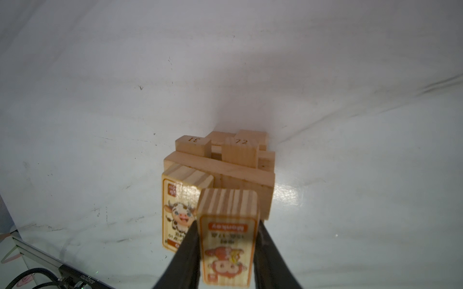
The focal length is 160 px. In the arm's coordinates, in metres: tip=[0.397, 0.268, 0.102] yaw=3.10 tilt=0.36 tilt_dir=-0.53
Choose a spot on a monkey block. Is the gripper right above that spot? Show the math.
Monkey block: pixel (228, 250)
Going straight down, the gripper lands at: (224, 229)
Gap right in the image ≈ 0.006 m
Gap up in the image ≈ 0.000 m
Image right, in the arm's axes = (cos(yaw), sin(yaw)) = (cos(3.10), sin(3.10)) = (-0.999, 0.042)
Image up, in the arm's axes = (-sin(yaw), cos(yaw)) = (-0.042, -0.999)
Move = gap right × image right + gap up × image up = 0.006 × (-0.999, 0.042) + 0.000 × (-0.042, -0.999) = (-0.006, 0.000) m
Goal = tip + move = (0.397, 0.268) + (-0.006, 0.000) = (0.391, 0.268) m
Length of the move = √((-0.006)² + 0.000²) = 0.006 m
Lined up (within 0.02 m)? 0.006 < 0.02, so yes
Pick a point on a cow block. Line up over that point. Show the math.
Cow block: pixel (179, 212)
Going straight down, the gripper lands at: (224, 229)
Gap right in the image ≈ -0.029 m
Gap up in the image ≈ 0.004 m
Image right, in the arm's axes = (cos(yaw), sin(yaw)) = (cos(3.10), sin(3.10)) = (-0.999, 0.042)
Image up, in the arm's axes = (-sin(yaw), cos(yaw)) = (-0.042, -0.999)
Move = gap right × image right + gap up × image up = -0.029 × (-0.999, 0.042) + 0.004 × (-0.042, -0.999) = (0.029, -0.005) m
Goal = tip + move = (0.397, 0.268) + (0.029, -0.005) = (0.426, 0.263) m
Length of the move = √(0.029² + (-0.005)²) = 0.029 m
Lined up to begin with (within 0.02 m)? 0.029 ≥ 0.02, so no
